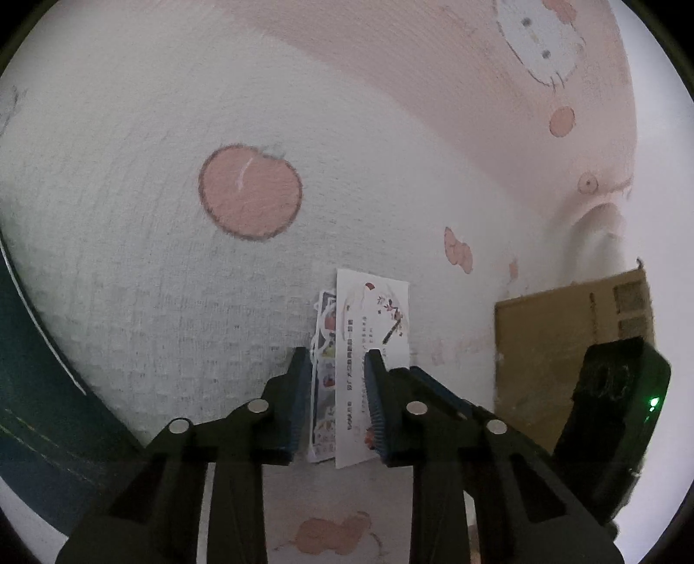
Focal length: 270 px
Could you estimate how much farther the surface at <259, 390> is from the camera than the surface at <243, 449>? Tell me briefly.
Around 51 mm, I think.
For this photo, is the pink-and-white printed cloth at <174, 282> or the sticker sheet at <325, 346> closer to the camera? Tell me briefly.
The nearer one is the pink-and-white printed cloth.
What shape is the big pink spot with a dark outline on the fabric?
It is roughly a circle.
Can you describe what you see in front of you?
My black gripper is reaching over a pink-and-white printed cloth toward a white printed card and a patterned sheet, with a brown cardboard-like object off to the right.
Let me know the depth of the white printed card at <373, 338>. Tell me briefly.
Estimated at 151 mm.
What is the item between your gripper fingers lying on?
A pink-and-white cloth
